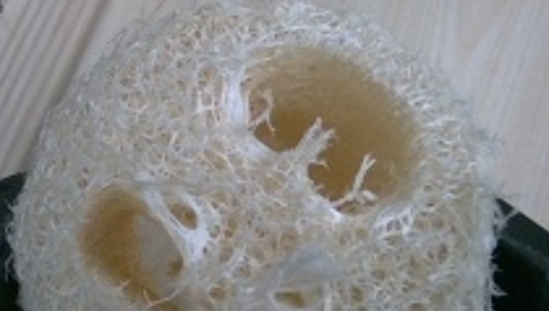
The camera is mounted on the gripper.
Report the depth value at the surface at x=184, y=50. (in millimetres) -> 72
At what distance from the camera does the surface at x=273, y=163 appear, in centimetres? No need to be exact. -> 7
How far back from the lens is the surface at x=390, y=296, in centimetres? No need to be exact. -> 7
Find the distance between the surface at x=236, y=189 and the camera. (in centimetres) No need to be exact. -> 7
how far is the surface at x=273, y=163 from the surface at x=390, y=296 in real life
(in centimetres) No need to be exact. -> 2
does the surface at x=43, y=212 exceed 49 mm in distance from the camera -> yes
